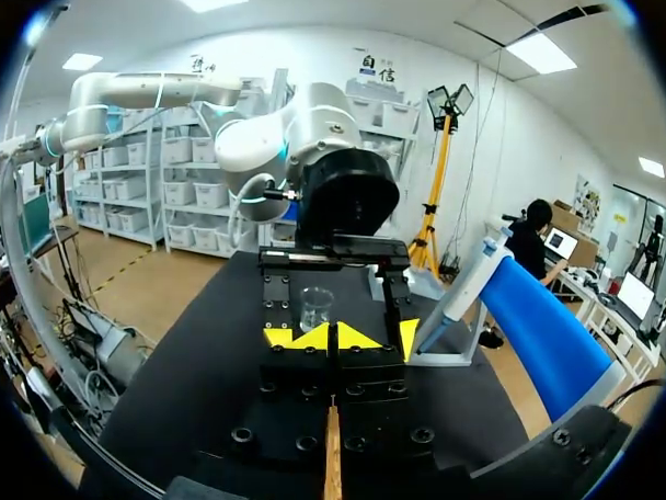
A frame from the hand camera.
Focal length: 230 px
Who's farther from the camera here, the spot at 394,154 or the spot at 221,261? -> the spot at 221,261
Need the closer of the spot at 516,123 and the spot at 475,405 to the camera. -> the spot at 475,405
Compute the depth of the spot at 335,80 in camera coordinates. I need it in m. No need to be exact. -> 1.9 meters
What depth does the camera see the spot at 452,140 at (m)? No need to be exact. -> 2.0 meters
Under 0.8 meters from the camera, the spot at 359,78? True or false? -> false
